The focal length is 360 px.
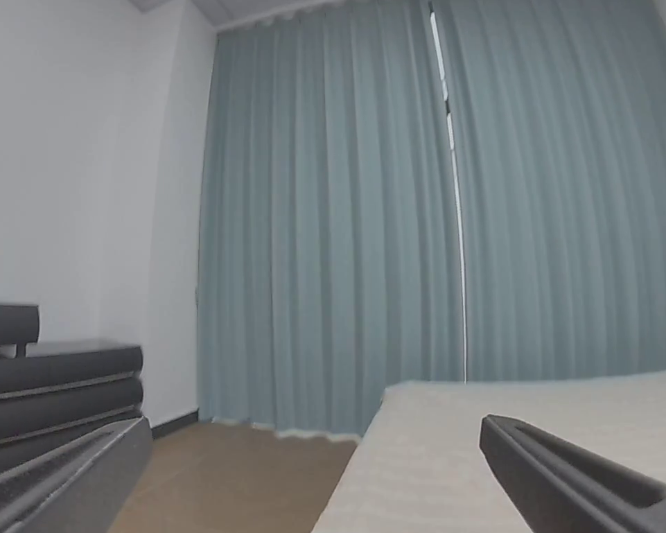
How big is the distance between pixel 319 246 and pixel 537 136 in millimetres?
1422

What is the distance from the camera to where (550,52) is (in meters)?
1.831

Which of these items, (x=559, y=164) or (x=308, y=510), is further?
(x=559, y=164)

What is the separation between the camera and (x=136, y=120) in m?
2.019

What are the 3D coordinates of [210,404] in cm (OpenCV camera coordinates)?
(-79.2, 91.0, 219.3)

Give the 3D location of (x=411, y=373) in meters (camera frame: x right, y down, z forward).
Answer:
(0.424, 0.580, 1.887)

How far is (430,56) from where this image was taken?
6.644 feet

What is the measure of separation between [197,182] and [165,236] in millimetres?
494

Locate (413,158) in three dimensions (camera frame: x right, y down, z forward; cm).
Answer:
(46.9, -62.0, 200.3)

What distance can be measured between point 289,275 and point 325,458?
1.042m

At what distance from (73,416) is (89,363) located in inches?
10.29

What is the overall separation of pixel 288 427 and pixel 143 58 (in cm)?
264.2

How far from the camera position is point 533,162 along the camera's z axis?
1.819 metres

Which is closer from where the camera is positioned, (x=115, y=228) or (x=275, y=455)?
(x=275, y=455)

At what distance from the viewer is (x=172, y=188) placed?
2.082m

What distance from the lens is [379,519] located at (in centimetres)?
53.4

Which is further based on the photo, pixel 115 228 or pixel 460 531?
pixel 115 228

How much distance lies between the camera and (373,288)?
1.993 meters

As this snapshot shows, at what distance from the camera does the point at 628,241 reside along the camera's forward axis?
64.84 inches

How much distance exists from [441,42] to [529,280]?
5.103ft

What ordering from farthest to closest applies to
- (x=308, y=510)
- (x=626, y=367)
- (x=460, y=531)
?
1. (x=626, y=367)
2. (x=308, y=510)
3. (x=460, y=531)

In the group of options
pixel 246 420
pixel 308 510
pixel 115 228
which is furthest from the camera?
pixel 246 420

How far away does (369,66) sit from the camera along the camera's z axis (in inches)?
84.02
